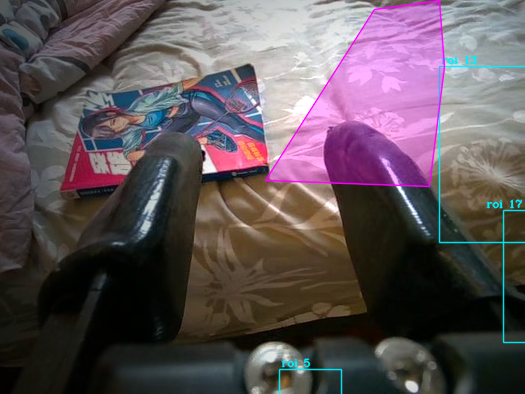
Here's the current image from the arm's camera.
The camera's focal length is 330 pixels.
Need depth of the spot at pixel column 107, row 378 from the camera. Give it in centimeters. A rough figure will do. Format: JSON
{"value_cm": 5}
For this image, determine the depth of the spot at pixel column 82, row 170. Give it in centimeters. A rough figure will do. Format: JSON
{"value_cm": 34}
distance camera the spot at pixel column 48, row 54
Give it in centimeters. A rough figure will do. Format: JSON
{"value_cm": 42}
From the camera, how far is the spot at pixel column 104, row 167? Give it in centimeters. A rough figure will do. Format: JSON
{"value_cm": 34}
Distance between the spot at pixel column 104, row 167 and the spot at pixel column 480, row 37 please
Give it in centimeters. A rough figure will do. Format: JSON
{"value_cm": 49}
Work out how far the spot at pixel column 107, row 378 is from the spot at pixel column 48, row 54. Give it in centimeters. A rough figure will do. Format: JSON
{"value_cm": 50}
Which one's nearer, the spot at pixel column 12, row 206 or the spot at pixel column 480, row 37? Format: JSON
{"value": "spot at pixel column 12, row 206"}
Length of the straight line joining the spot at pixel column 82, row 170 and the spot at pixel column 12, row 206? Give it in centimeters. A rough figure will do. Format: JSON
{"value_cm": 7}
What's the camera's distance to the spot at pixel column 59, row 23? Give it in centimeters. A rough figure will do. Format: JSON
{"value_cm": 50}
